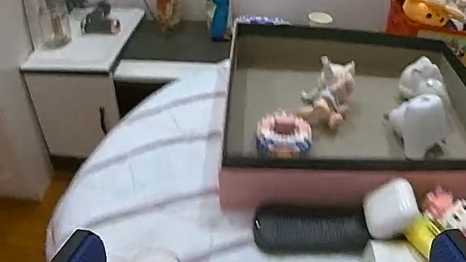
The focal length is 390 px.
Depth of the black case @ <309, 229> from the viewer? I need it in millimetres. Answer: approximately 297mm
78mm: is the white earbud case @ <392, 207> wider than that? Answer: no
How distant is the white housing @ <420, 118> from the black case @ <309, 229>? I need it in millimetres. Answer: approximately 158mm
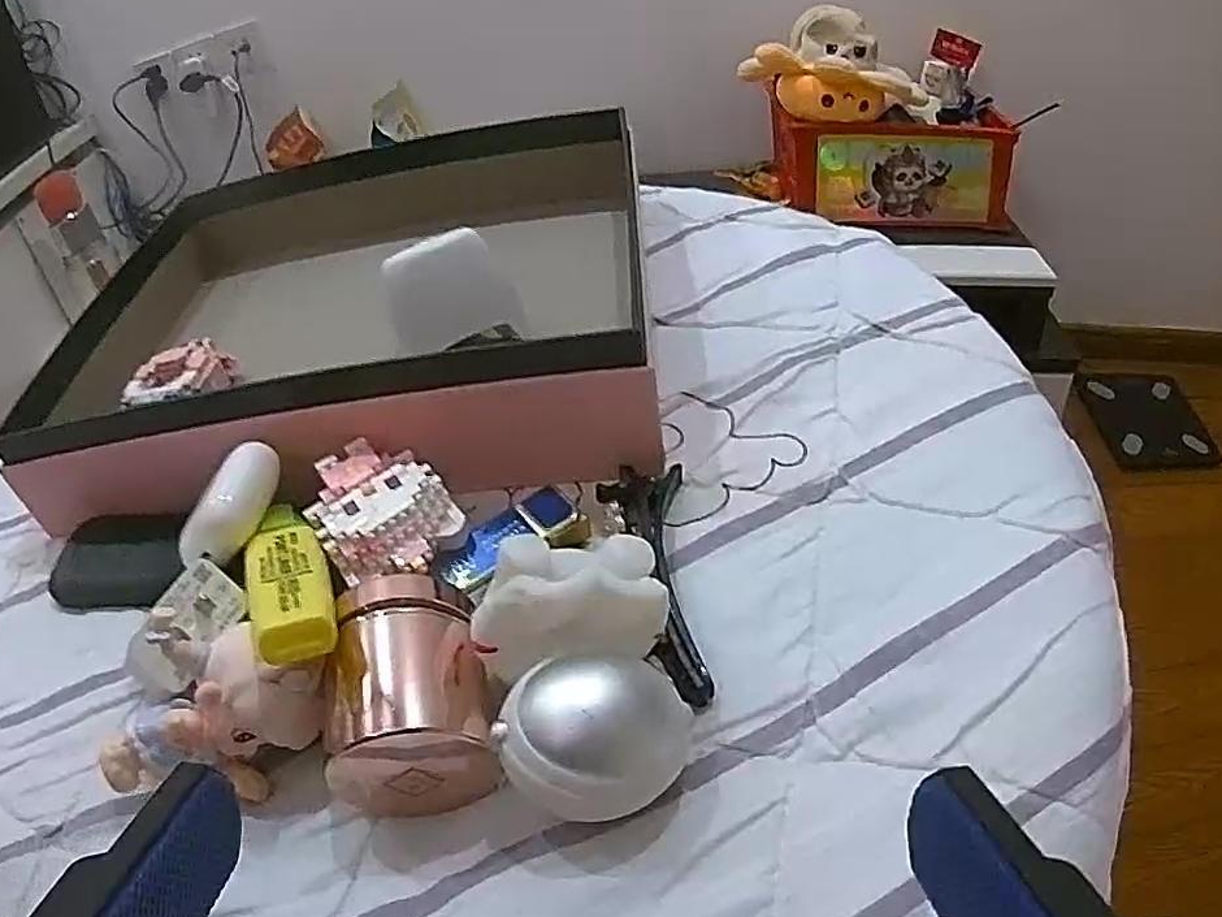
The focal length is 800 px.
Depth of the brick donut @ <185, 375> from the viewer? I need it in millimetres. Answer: approximately 341mm
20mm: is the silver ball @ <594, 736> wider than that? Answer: yes
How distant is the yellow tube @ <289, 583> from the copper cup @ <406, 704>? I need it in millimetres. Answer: approximately 52mm
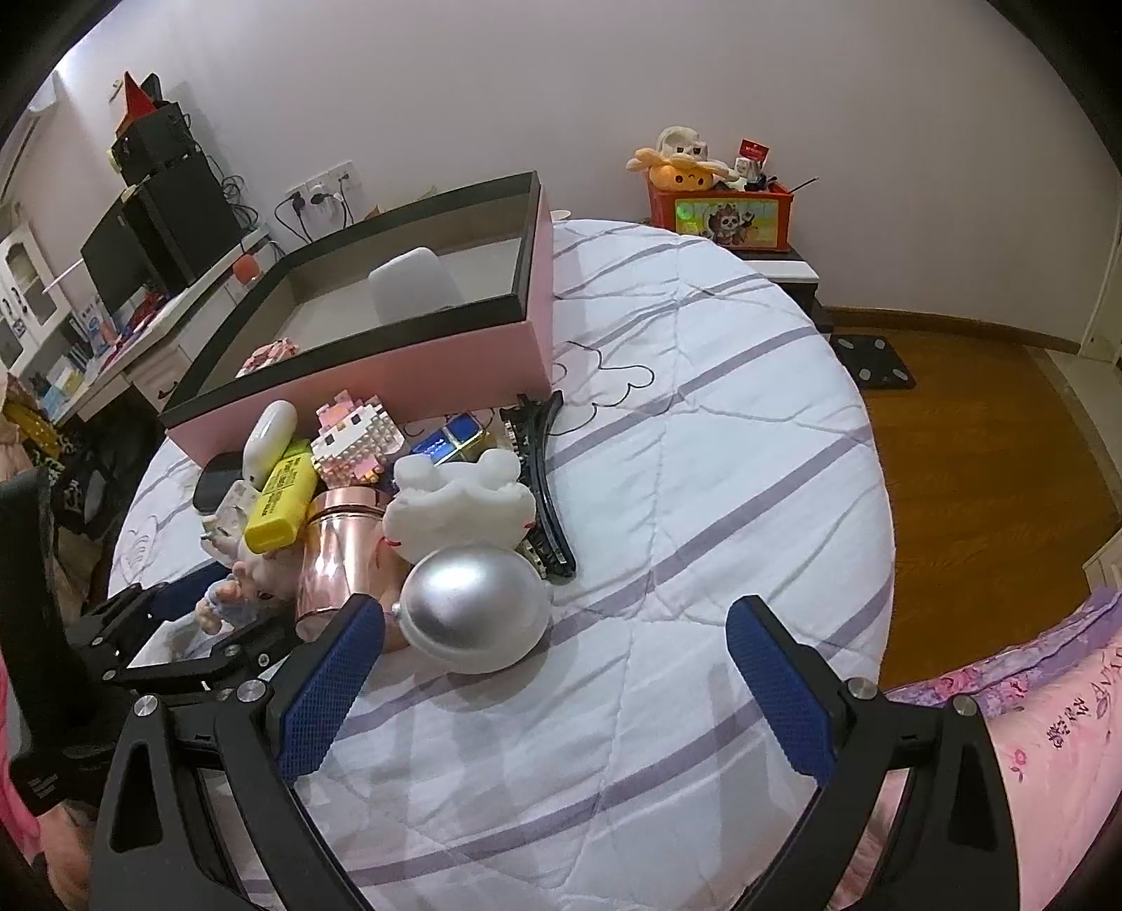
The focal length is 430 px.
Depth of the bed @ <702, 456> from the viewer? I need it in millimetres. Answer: approximately 173mm
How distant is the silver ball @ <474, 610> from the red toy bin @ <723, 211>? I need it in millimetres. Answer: approximately 1005mm
